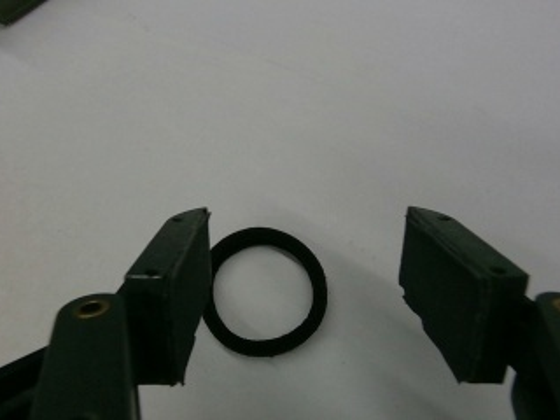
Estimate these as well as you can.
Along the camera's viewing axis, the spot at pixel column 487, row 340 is 70 millimetres out.
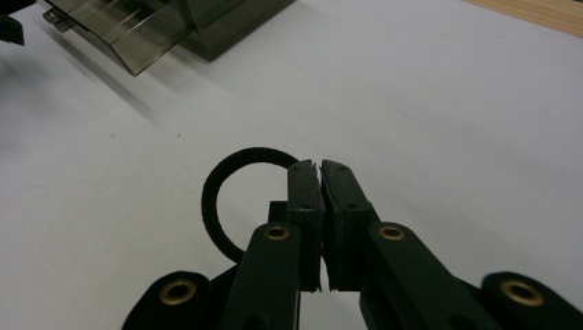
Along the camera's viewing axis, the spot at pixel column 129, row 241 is 200 millimetres out.
